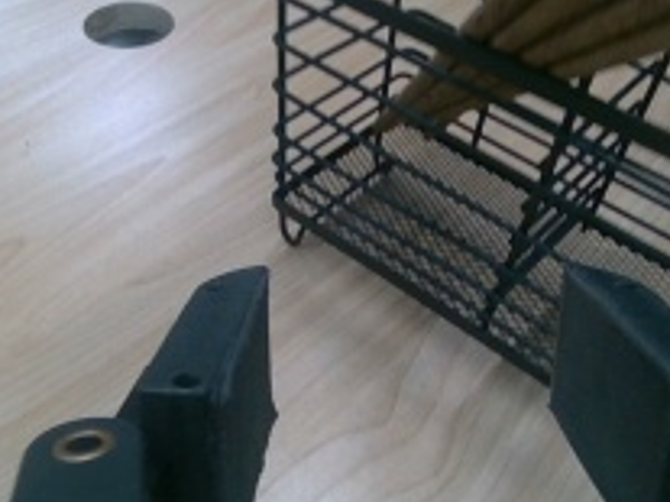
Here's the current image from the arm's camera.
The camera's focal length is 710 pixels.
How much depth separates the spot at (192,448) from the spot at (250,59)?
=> about 12.4 inches
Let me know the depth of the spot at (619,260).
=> about 11.9 inches
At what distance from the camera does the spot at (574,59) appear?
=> about 5.8 inches
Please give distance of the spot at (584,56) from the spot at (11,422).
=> about 8.0 inches
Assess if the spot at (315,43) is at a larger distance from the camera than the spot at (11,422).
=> yes
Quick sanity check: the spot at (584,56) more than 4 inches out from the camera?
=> yes
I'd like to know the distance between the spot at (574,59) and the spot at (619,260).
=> about 7.0 inches
